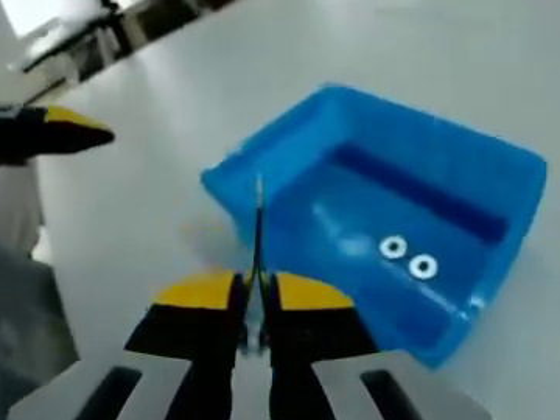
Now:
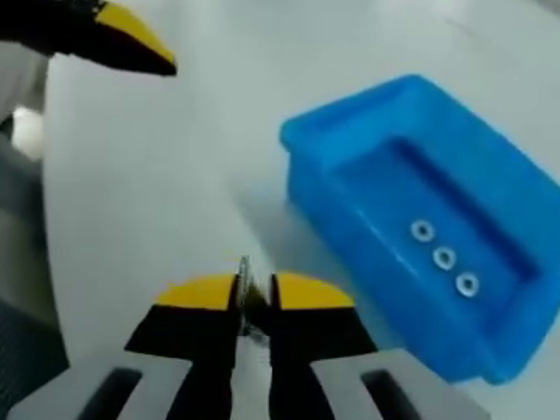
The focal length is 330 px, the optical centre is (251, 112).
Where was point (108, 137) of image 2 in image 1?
[97, 229]
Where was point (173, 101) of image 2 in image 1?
[142, 183]
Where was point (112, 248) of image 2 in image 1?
[118, 315]
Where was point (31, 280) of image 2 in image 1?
[66, 359]
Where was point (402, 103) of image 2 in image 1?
[324, 116]
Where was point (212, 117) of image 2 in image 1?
[176, 186]
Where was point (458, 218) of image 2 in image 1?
[411, 197]
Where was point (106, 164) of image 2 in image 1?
[100, 251]
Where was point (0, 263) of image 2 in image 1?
[36, 351]
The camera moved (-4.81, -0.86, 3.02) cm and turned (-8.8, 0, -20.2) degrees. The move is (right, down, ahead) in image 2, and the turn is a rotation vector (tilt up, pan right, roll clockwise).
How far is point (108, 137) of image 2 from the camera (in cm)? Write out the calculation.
Same point in image 1: (97, 229)
Lens distortion: too large to triangulate
Estimated depth ≈ 24.4 cm
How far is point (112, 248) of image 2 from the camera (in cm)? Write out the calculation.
Same point in image 1: (118, 315)
Lens distortion: too large to triangulate
Estimated depth ≈ 16.9 cm
